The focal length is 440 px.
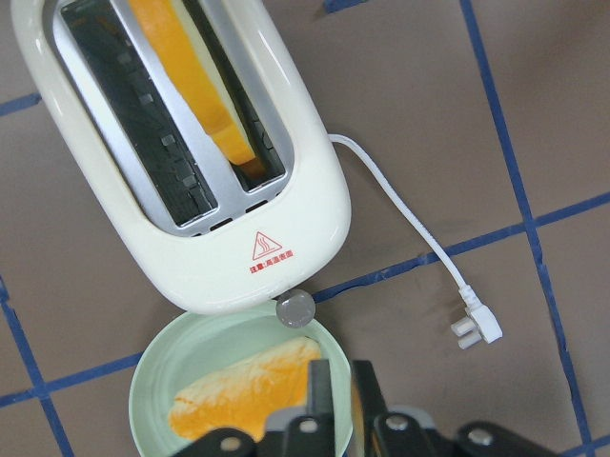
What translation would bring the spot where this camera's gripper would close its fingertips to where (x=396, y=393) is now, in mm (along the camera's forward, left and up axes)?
(259, -73, -99)

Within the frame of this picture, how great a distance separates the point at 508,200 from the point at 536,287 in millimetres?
88

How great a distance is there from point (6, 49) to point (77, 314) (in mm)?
235

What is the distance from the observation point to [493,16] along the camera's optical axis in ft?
1.30

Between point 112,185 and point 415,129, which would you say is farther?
point 415,129

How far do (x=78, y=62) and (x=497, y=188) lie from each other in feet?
1.14

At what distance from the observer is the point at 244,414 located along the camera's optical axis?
36.1 cm

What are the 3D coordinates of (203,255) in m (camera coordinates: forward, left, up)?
(0.241, 0.056, -0.015)

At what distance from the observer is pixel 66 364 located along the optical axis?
1.300 ft

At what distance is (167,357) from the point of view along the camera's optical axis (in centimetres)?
39.4

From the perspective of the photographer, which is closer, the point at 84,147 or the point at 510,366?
the point at 84,147

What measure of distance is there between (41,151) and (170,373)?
223 millimetres

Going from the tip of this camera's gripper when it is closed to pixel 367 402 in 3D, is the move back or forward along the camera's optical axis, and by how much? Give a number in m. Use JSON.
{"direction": "back", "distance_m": 0.033}

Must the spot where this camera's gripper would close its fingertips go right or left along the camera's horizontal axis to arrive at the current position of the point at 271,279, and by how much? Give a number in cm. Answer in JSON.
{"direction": "left", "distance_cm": 3.1}

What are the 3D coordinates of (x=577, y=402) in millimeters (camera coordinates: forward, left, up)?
(433, -266, -171)

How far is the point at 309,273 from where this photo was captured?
0.25 meters

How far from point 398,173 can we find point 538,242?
0.491 feet

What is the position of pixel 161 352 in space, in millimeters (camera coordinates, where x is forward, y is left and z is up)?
(389, 127, -109)

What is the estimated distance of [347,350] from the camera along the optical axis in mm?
413

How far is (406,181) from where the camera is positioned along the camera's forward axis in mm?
403

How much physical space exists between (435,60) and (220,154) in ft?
0.82

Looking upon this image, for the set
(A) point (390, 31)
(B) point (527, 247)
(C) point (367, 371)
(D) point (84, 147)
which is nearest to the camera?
(C) point (367, 371)

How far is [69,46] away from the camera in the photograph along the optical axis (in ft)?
0.75

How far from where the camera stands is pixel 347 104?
394mm

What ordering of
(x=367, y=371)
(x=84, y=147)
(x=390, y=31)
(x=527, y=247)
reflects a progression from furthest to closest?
(x=527, y=247) → (x=390, y=31) → (x=84, y=147) → (x=367, y=371)

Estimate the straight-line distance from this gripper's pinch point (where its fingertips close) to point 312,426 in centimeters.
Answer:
5.0
